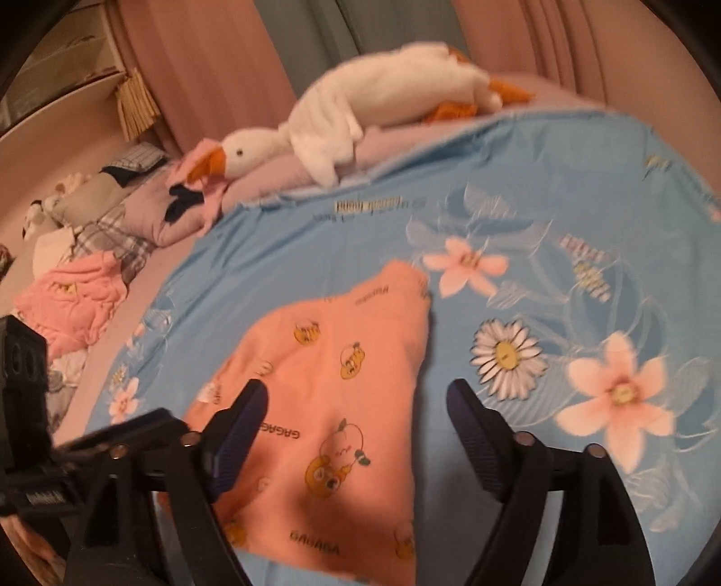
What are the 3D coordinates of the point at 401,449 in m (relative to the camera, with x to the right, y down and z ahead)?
(0.022, 0.072, 0.130)

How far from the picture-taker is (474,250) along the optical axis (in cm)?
27.9

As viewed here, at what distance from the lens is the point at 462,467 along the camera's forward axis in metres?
0.149

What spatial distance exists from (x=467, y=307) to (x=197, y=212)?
2.503ft

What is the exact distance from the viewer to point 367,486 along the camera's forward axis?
4.67 inches

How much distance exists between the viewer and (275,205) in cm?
54.7

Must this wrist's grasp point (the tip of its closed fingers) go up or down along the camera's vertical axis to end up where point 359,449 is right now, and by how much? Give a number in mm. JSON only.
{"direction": "down", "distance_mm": 37}

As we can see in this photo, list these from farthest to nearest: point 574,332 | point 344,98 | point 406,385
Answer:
1. point 344,98
2. point 574,332
3. point 406,385

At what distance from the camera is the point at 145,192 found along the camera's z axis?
0.725 m

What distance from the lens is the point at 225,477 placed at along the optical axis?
6.5cm

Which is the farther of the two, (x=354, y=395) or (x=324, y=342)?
(x=324, y=342)

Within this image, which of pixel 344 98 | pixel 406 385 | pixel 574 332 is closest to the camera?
pixel 406 385

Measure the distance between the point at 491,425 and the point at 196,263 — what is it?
58.8cm

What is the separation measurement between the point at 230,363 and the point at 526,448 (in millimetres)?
219

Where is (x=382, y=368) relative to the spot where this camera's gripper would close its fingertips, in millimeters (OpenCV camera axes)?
(12, -2, 34)

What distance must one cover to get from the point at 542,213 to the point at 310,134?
19.88 inches

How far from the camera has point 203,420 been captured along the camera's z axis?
17.0 cm

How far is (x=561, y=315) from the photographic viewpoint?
0.190 metres

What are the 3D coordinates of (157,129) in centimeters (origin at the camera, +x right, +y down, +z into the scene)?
(-120.4, -107.8, 105.8)

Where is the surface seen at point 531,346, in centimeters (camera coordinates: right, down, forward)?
(13.3, 2.8, 18.5)

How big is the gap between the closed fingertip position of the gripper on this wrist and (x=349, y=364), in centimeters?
5.5

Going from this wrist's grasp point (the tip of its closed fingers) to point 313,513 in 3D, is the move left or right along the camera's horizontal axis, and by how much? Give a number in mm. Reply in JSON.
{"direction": "left", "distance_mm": 26}

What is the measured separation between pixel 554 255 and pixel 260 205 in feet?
1.859

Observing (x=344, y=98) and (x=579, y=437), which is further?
(x=344, y=98)

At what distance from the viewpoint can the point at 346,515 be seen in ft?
0.374

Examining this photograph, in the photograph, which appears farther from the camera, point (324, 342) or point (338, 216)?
point (338, 216)

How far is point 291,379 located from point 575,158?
21.07 inches
